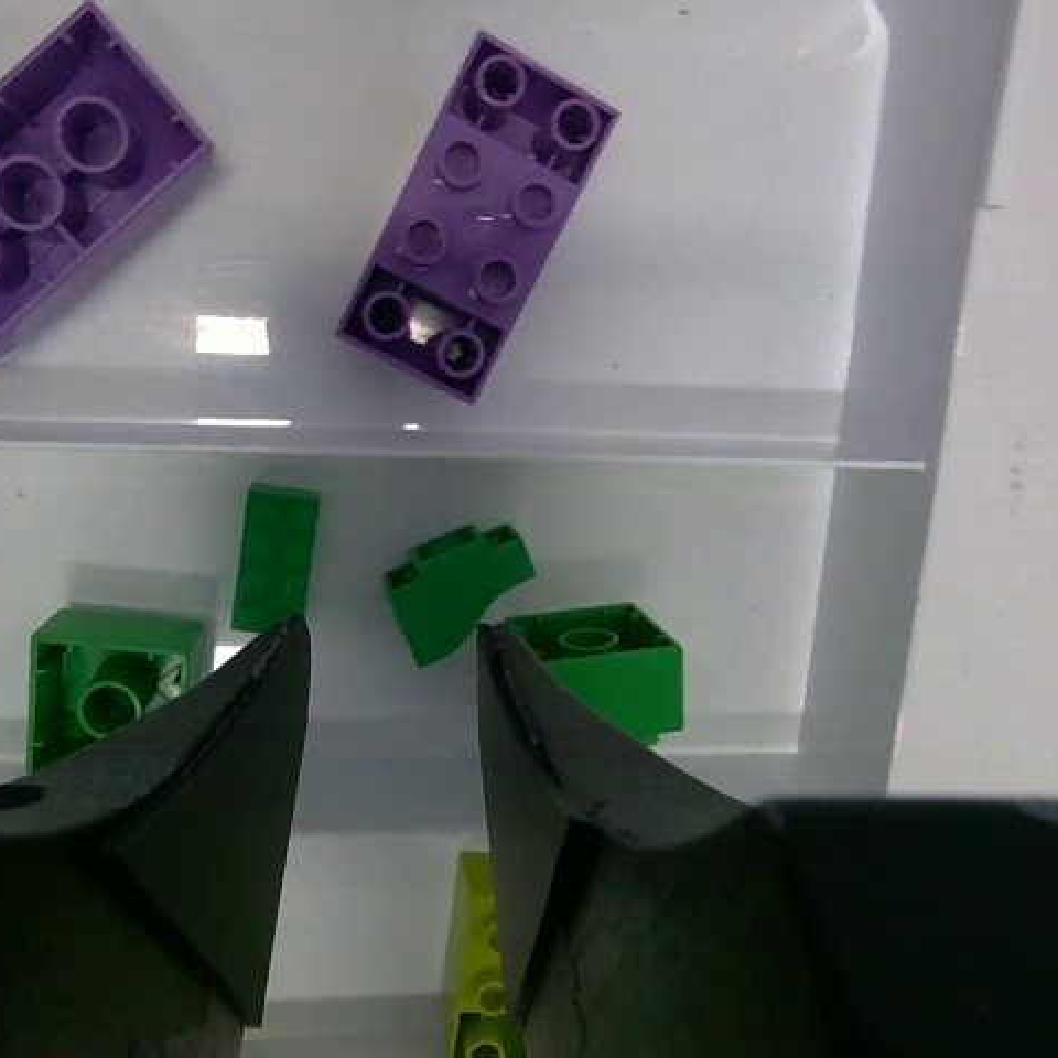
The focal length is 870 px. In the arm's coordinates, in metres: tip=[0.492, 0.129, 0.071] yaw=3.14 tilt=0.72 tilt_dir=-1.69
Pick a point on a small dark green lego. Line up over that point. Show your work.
Small dark green lego: at (106, 666)
Spot straight below the gripper: (381, 579)
Error right in the picture ≈ -0.058 m
Error up in the picture ≈ -0.015 m
Picture right, in the arm's axes = (cos(yaw), sin(yaw)) = (cos(3.14), sin(3.14)) = (-1.000, 0.002)
Picture up, in the arm's axes = (-sin(yaw), cos(yaw)) = (-0.002, -1.000)
Move = error right × picture right + error up × picture up = -0.058 × (-1.000, 0.002) + (-0.015) × (-0.002, -1.000) = (0.058, 0.015) m
Goal = tip + move = (0.492, 0.129) + (0.058, 0.015) = (0.550, 0.144) m
Length of the move = √(0.058² + 0.015²) = 0.060 m
Lined up to begin with (within 0.02 m)? 0.060 ≥ 0.02, so no
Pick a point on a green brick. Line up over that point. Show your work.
Green brick: at (607, 651)
Spot straight below the gripper: (381, 579)
Error right in the picture ≈ 0.046 m
Error up in the picture ≈ -0.012 m
Picture right, in the arm's axes = (cos(yaw), sin(yaw)) = (cos(3.14), sin(3.14)) = (-1.000, 0.002)
Picture up, in the arm's axes = (-sin(yaw), cos(yaw)) = (-0.002, -1.000)
Move = error right × picture right + error up × picture up = 0.046 × (-1.000, 0.002) + (-0.012) × (-0.002, -1.000) = (-0.046, 0.012) m
Goal = tip + move = (0.492, 0.129) + (-0.046, 0.012) = (0.446, 0.141) m
Length of the move = √((-0.046)² + 0.012²) = 0.048 m
Lined up to begin with (within 0.02 m)? 0.048 ≥ 0.02, so no
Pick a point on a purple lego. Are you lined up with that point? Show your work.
Purple lego: at (82, 137)
Spot straight below the gripper: (381, 579)
Error right in the picture ≈ -0.057 m
Error up in the picture ≈ 0.089 m
Picture right, in the arm's axes = (cos(yaw), sin(yaw)) = (cos(3.14), sin(3.14)) = (-1.000, 0.002)
Picture up, in the arm's axes = (-sin(yaw), cos(yaw)) = (-0.002, -1.000)
Move = error right × picture right + error up × picture up = -0.057 × (-1.000, 0.002) + 0.089 × (-0.002, -1.000) = (0.057, -0.089) m
Goal = tip + move = (0.492, 0.129) + (0.057, -0.089) = (0.549, 0.040) m
Length of the move = √(0.057² + (-0.089)²) = 0.106 m
Lined up (within 0.02 m)? 0.106 ≥ 0.02, so no
